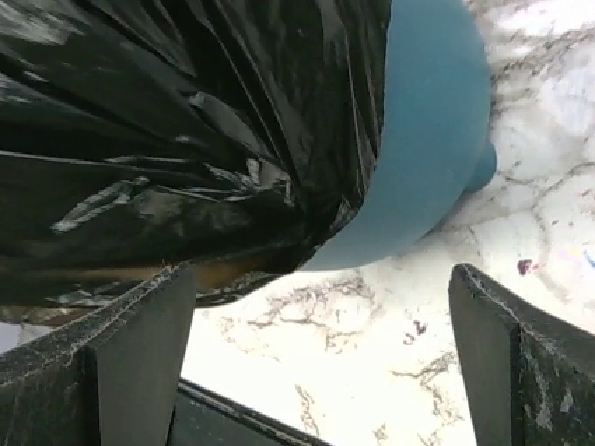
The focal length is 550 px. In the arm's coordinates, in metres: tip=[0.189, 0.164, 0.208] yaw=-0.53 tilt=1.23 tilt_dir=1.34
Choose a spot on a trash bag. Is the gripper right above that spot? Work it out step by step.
Trash bag: pixel (137, 52)
Where the gripper would land: (569, 308)
Offset right in the picture ≈ -0.018 m
Offset up in the picture ≈ 0.055 m
Picture right, in the arm's axes = (cos(yaw), sin(yaw)) = (cos(-0.53), sin(-0.53)) = (0.863, -0.506)
Picture up, in the arm's axes = (-sin(yaw), cos(yaw)) = (0.506, 0.863)
Move = offset right × picture right + offset up × picture up = -0.018 × (0.863, -0.506) + 0.055 × (0.506, 0.863) = (0.012, 0.057) m
Target = tip + move = (0.189, 0.164) + (0.012, 0.057) = (0.201, 0.221) m
Length of the move = √(0.012² + 0.057²) = 0.058 m
Lined up (within 0.02 m)? 0.058 ≥ 0.02, so no
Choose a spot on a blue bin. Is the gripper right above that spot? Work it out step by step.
Blue bin: pixel (437, 153)
Where the gripper would land: (569, 308)
Offset right in the picture ≈ -0.026 m
Offset up in the picture ≈ 0.073 m
Picture right, in the arm's axes = (cos(yaw), sin(yaw)) = (cos(-0.53), sin(-0.53)) = (0.863, -0.506)
Picture up, in the arm's axes = (-sin(yaw), cos(yaw)) = (0.506, 0.863)
Move = offset right × picture right + offset up × picture up = -0.026 × (0.863, -0.506) + 0.073 × (0.506, 0.863) = (0.014, 0.076) m
Target = tip + move = (0.189, 0.164) + (0.014, 0.076) = (0.203, 0.240) m
Length of the move = √(0.014² + 0.076²) = 0.077 m
Lined up (within 0.02 m)? 0.077 ≥ 0.02, so no
